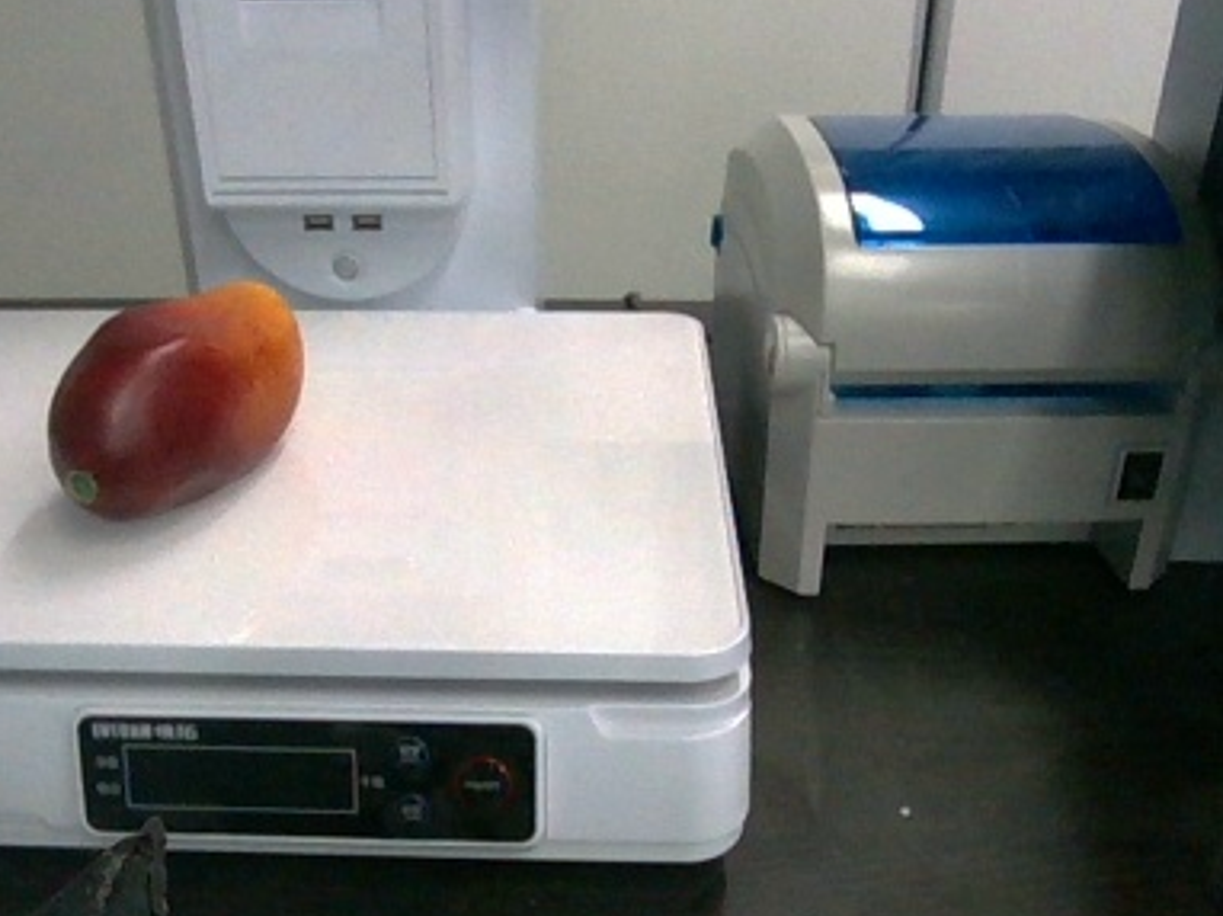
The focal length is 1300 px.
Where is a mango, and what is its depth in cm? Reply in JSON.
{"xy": [174, 401], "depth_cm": 40.1}
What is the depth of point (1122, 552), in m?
0.548
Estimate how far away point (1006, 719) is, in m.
0.478
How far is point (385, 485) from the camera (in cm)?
44.8
